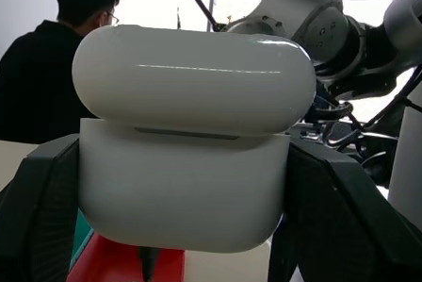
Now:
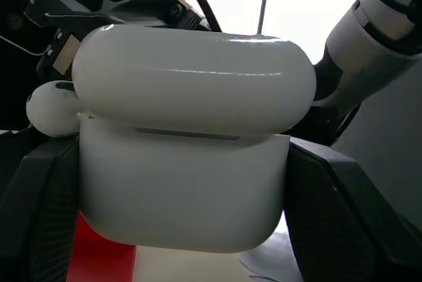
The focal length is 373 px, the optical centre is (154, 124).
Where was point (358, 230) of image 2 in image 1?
on the gripper
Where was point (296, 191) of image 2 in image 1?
on the gripper
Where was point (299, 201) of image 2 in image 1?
on the gripper
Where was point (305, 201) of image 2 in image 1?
on the gripper
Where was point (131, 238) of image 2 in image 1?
on the gripper
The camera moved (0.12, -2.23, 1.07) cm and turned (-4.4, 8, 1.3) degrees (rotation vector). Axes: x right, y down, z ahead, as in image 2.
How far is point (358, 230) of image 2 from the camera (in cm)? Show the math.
Same point in image 1: it moves with the camera, so can't triangulate
Estimated depth ≈ 6.1 cm
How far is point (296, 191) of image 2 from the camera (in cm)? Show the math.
Same point in image 1: it moves with the camera, so can't triangulate
Estimated depth ≈ 8.6 cm
